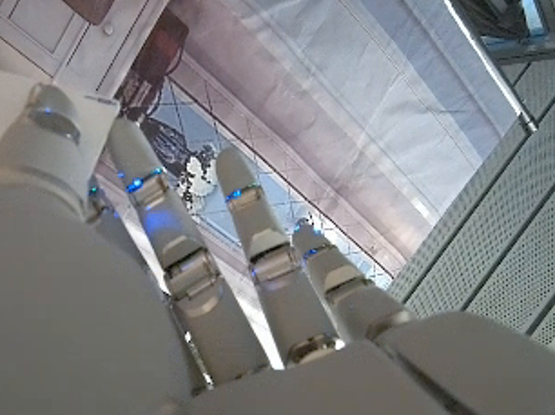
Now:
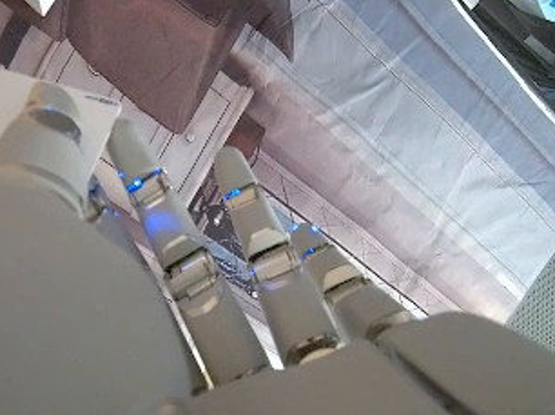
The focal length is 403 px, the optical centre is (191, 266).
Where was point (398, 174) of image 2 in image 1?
[322, 90]
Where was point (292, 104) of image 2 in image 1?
[218, 3]
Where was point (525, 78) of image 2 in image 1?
[452, 1]
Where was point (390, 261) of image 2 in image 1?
[312, 179]
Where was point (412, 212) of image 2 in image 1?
[335, 131]
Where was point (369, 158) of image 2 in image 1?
[294, 70]
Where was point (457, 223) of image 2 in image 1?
[378, 145]
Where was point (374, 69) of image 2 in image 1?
out of view
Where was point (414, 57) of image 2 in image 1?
out of view
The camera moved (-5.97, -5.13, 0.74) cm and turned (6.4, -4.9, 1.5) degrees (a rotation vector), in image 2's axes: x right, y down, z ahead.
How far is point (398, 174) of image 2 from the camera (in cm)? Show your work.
Same point in image 1: (322, 90)
Lens distortion: small, but non-square pixels can throw off triangulation
Estimated depth ≈ 56.1 cm
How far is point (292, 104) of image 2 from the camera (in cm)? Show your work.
Same point in image 1: (218, 3)
Lens distortion: small, but non-square pixels can throw off triangulation
Estimated depth ≈ 51.1 cm
